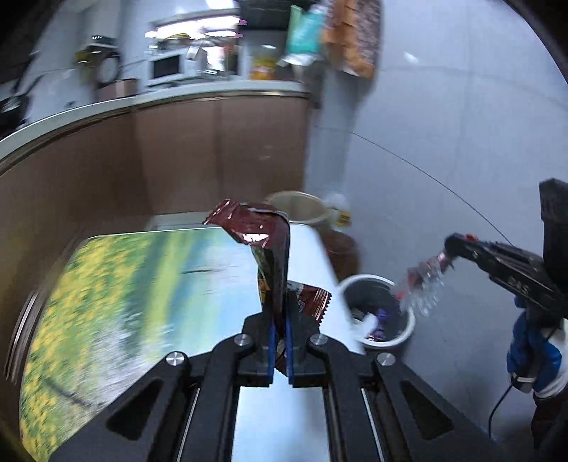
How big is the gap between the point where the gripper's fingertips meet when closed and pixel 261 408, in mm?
171

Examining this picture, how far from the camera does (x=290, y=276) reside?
360mm

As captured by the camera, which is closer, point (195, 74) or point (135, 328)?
point (135, 328)

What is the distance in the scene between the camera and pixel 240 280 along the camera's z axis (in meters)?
0.348

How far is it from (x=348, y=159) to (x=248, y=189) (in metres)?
0.553

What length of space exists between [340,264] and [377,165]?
402 mm

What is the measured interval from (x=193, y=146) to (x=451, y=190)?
1080 millimetres

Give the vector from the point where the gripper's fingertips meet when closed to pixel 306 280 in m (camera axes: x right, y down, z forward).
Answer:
(0.042, 0.033, 0.223)

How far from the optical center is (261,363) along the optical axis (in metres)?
0.069

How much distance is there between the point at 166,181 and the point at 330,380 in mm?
1236

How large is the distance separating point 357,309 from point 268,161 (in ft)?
2.709

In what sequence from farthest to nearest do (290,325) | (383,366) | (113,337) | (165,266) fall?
(165,266) → (113,337) → (290,325) → (383,366)

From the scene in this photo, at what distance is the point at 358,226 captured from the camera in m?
0.880

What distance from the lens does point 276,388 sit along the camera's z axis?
214 millimetres

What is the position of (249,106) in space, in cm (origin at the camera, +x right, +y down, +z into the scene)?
(-14.8, -62.7, 89.2)

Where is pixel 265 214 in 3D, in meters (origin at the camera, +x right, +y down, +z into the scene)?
(-0.007, -0.011, 0.102)

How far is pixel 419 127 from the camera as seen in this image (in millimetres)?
451

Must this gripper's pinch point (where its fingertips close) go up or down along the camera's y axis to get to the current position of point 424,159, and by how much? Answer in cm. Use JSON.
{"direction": "up", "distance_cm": 24.6}

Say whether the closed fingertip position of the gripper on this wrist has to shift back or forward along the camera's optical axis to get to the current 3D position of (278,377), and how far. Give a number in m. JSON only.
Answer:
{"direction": "forward", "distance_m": 0.095}

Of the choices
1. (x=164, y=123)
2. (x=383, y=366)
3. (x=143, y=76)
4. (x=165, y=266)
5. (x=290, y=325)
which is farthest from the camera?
(x=143, y=76)

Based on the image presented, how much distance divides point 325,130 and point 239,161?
0.463 metres

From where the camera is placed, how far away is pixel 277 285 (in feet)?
0.314

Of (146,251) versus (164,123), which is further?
(164,123)

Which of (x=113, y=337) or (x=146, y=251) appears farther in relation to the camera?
(x=146, y=251)

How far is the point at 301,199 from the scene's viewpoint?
1023 millimetres

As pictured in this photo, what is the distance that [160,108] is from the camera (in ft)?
2.644

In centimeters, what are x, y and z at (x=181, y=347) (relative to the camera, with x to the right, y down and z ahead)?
(-13.2, 14.5, 24.4)
